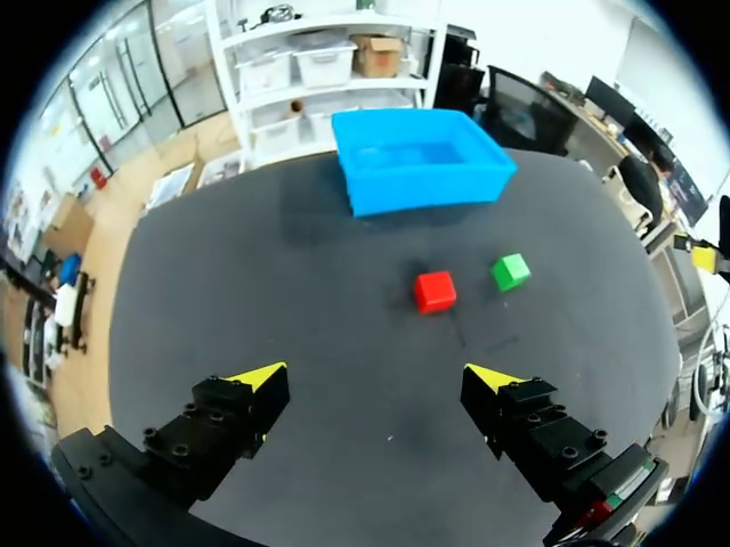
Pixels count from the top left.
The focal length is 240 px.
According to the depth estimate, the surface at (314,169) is 33.4 cm from the camera.
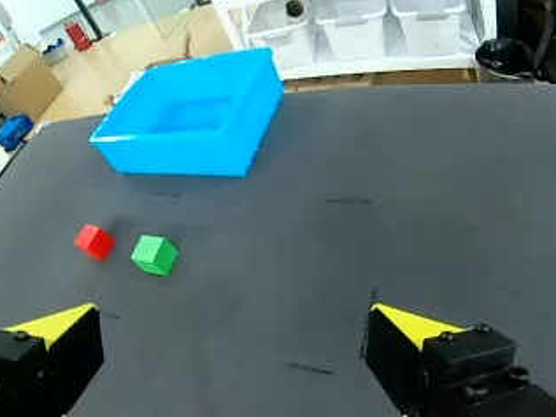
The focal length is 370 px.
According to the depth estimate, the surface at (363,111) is 41.9 cm from the camera.
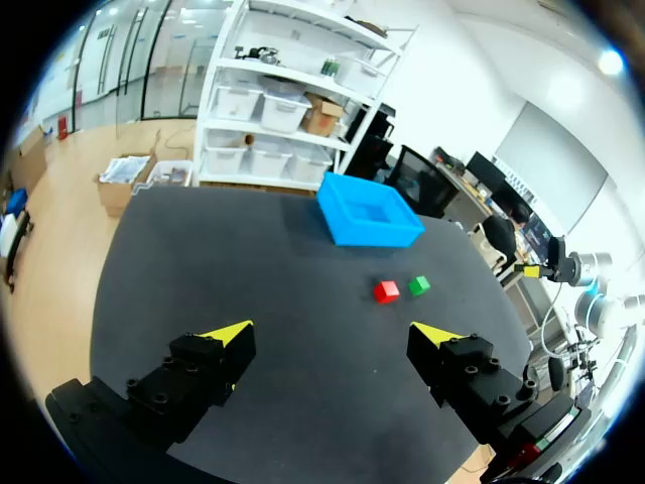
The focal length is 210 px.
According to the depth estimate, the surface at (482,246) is 153.0 cm from the camera.
